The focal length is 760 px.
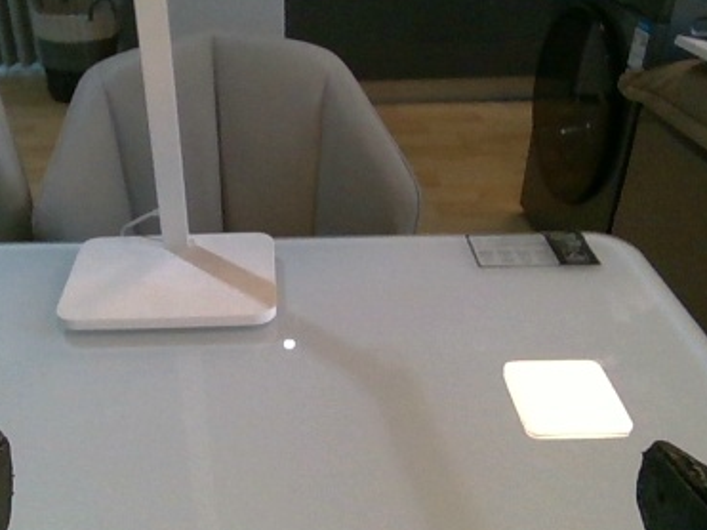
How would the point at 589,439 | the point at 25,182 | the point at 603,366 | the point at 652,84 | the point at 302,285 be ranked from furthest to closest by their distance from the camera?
the point at 652,84 → the point at 25,182 → the point at 302,285 → the point at 603,366 → the point at 589,439

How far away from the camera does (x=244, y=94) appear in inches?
41.40

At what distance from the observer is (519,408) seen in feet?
2.19

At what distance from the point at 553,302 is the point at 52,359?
1.663 ft

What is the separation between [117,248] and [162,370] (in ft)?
0.68

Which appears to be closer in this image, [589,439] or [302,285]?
[589,439]

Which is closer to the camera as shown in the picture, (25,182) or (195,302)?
(195,302)

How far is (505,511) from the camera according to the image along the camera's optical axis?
22.34 inches

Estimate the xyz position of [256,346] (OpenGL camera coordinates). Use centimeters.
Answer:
(-9.4, -7.8, -72.4)

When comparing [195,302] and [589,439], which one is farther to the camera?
[195,302]

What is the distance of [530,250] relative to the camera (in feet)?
2.96

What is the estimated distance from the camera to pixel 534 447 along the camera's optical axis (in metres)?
0.63

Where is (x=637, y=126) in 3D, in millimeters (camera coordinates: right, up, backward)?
(669, 328, -1908)

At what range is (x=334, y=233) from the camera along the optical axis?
1.07m

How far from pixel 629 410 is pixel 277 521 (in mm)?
324

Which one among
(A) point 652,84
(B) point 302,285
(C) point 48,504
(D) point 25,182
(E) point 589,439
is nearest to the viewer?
(C) point 48,504

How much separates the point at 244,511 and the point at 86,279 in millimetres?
348

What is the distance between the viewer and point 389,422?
64.3 centimetres

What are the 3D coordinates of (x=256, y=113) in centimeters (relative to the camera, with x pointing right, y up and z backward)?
(-13.7, 21.1, -105.7)

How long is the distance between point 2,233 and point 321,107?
18.31 inches

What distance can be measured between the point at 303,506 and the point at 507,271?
40.3 centimetres

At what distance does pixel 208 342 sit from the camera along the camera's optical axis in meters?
0.73

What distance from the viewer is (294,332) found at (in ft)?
2.44
